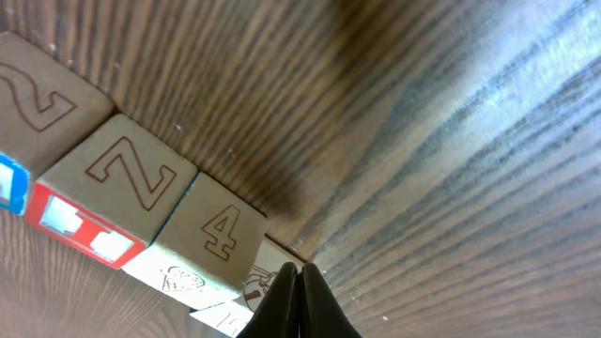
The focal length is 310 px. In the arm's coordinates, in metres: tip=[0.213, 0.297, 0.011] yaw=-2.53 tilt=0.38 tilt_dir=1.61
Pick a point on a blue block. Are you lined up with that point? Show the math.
Blue block: pixel (15, 189)
Where the gripper would land: (309, 226)
Gap right in the picture ≈ -0.070 m
Gap up in the picture ≈ 0.034 m
Picture right, in the arm's axes = (cos(yaw), sin(yaw)) = (cos(-2.53), sin(-2.53)) = (-0.819, -0.574)
Picture up, in the arm's axes = (-sin(yaw), cos(yaw)) = (0.574, -0.819)
Move = gap right × picture right + gap up × picture up = -0.070 × (-0.819, -0.574) + 0.034 × (0.574, -0.819) = (0.077, 0.012) m
Target = tip + move = (0.213, 0.297) + (0.077, 0.012) = (0.290, 0.309) m
Length of the move = √(0.077² + 0.012²) = 0.078 m
Lined up (within 0.02 m)? 0.078 ≥ 0.02, so no
